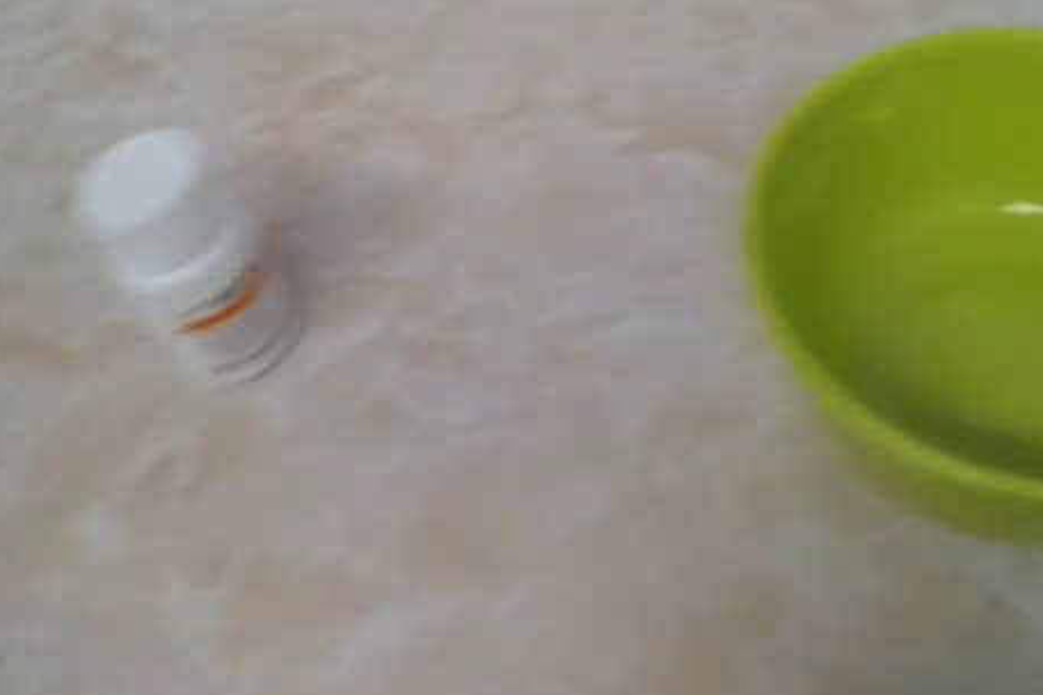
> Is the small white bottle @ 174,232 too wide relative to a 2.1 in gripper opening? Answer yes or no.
no
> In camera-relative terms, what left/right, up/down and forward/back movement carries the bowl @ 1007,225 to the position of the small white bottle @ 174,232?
7.1 in left; 0.1 in down; 0.3 in back
